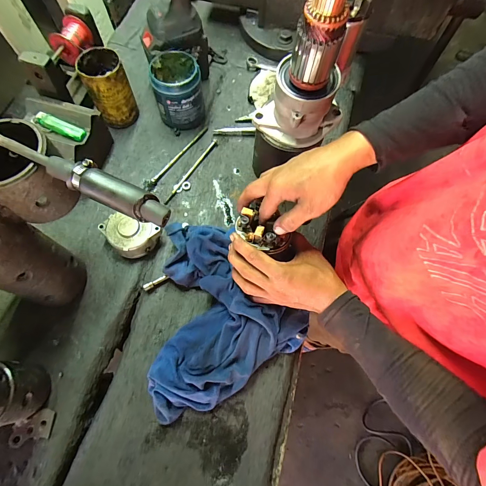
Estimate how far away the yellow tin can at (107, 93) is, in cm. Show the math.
Edges: (89, 48), (128, 127)
True size ≈ 16.7 cm
Size in the image = √((128 - 89)² + (127 - 48)²) = 88 px
Focal length ≈ 290 px
Distance = focal length · true size / size in the image = 290 · 16.7 / 88 = 55.0 cm
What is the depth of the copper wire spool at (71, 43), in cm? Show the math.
Edges: (84, 20), (56, 57)
True size ≈ 8.3 cm
Size in the image = √((84 - 56)² + (57 - 20)²) = 46 px
Distance = focal length · true size / size in the image = 290 · 8.3 / 46 = 52.3 cm
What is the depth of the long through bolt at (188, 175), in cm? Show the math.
Edges: (217, 141), (165, 203)
True size ≈ 15.5 cm
Size in the image = √((217 - 165)² + (203 - 141)²) = 81 px
Distance = focal length · true size / size in the image = 290 · 15.5 / 81 = 55.5 cm
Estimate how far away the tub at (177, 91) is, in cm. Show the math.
Edges: (171, 51), (184, 130)
True size ≈ 15.6 cm
Size in the image = √((184 - 171)² + (130 - 51)²) = 80 px
Distance = focal length · true size / size in the image = 290 · 15.6 / 80 = 56.5 cm
